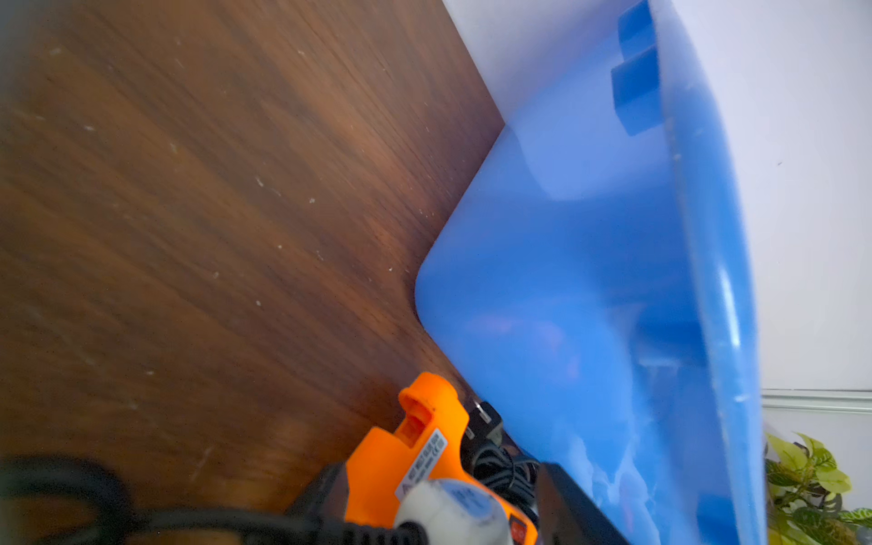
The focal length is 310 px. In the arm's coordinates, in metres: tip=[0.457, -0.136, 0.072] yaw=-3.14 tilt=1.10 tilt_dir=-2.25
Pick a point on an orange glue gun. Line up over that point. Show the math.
Orange glue gun: pixel (416, 452)
Where the gripper would land: (370, 454)
Error right in the picture ≈ 0.017 m
Error up in the picture ≈ 0.000 m
Picture right, in the arm's axes = (cos(yaw), sin(yaw)) = (cos(-3.14), sin(-3.14)) = (-1.000, -0.002)
Picture up, in the arm's axes = (-sin(yaw), cos(yaw)) = (0.002, -1.000)
Move = error right × picture right + error up × picture up = 0.017 × (-1.000, -0.002) + 0.000 × (0.002, -1.000) = (-0.017, 0.000) m
New position = tip + move = (0.457, -0.136) + (-0.017, 0.000) = (0.440, -0.136) m
Distance to move = √((-0.017)² + 0.000²) = 0.017 m
Lined up to begin with (within 0.02 m)? 0.017 < 0.02, so yes
